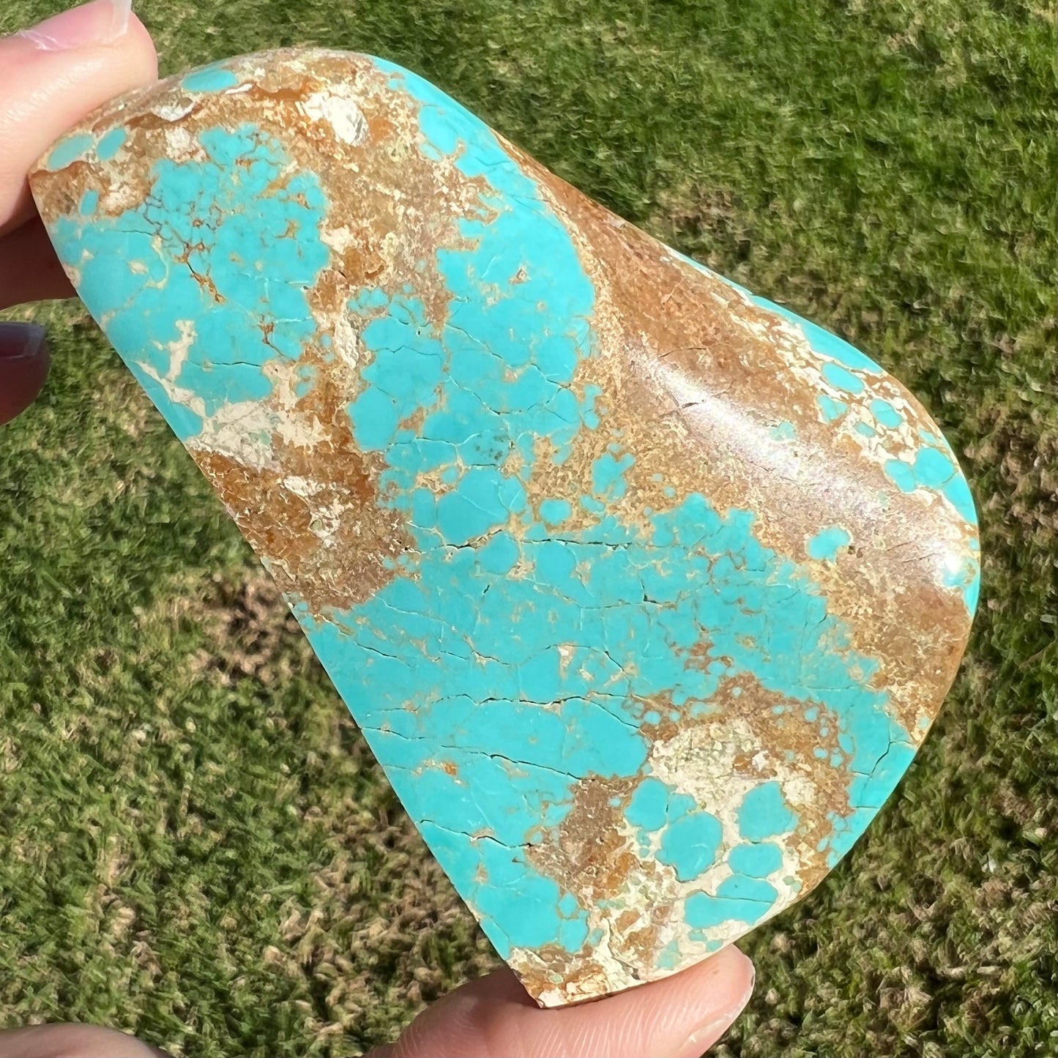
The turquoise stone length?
96 millimeters.
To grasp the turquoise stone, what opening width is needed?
53 millimeters.
